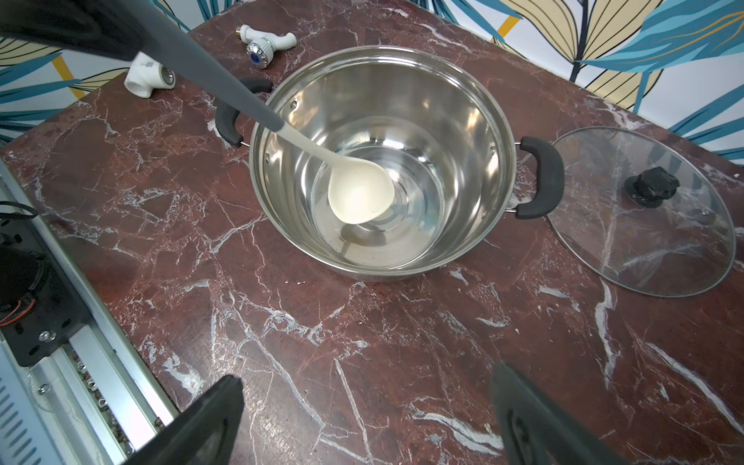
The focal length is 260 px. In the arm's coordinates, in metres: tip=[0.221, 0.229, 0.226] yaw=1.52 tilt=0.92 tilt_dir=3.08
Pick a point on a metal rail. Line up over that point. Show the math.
Metal rail: at (101, 362)
Where the gripper would land: (364, 369)
Error right in the picture ≈ -0.295 m
Error up in the picture ≈ 0.003 m
Picture right, in the arm's axes = (cos(yaw), sin(yaw)) = (cos(1.52), sin(1.52)) = (0.051, 0.999)
Picture up, in the arm's axes = (-sin(yaw), cos(yaw)) = (-0.999, 0.051)
Move = error right × picture right + error up × picture up = -0.295 × (0.051, 0.999) + 0.003 × (-0.999, 0.051) = (-0.018, -0.295) m
Target = tip + move = (0.221, 0.229) + (-0.018, -0.295) = (0.203, -0.066) m
Distance to move = √((-0.018)² + (-0.295)²) = 0.296 m
Lined up already (within 0.02 m)? 0.296 ≥ 0.02, so no
